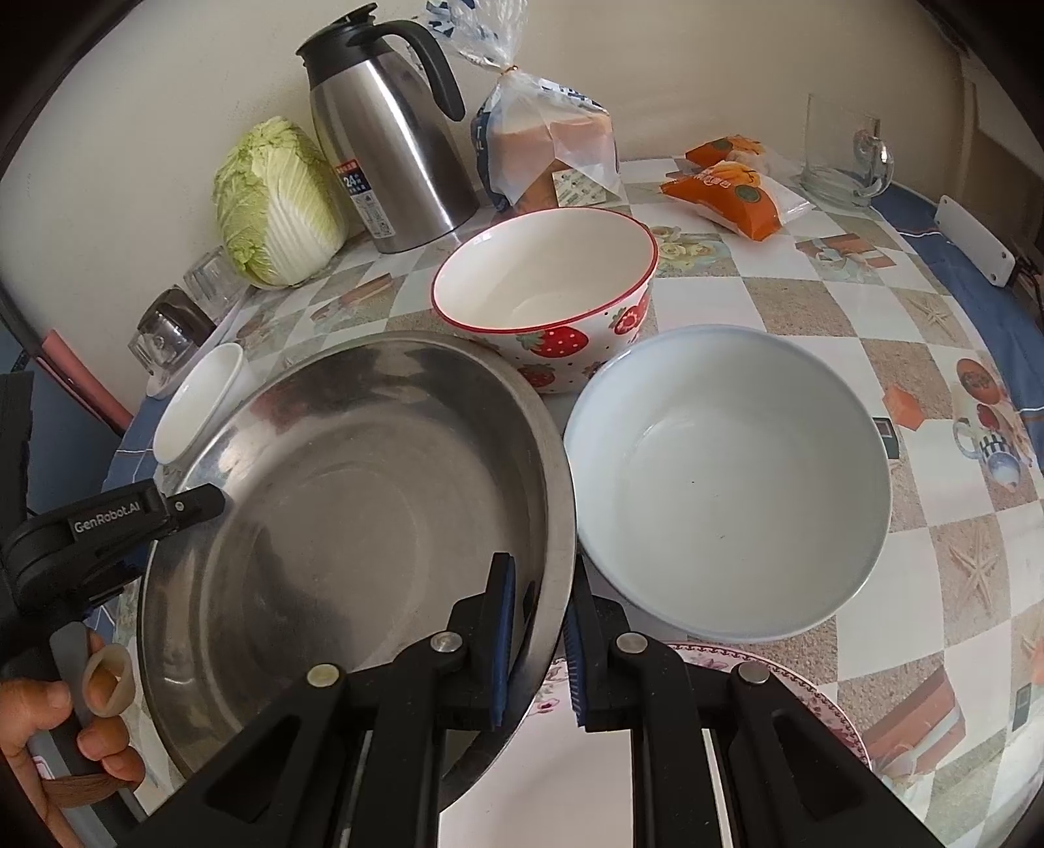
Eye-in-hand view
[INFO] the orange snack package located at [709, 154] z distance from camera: 0.284 m
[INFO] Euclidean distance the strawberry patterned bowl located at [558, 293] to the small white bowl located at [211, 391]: 0.304 m
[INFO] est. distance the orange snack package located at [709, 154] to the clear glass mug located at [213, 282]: 0.681 m
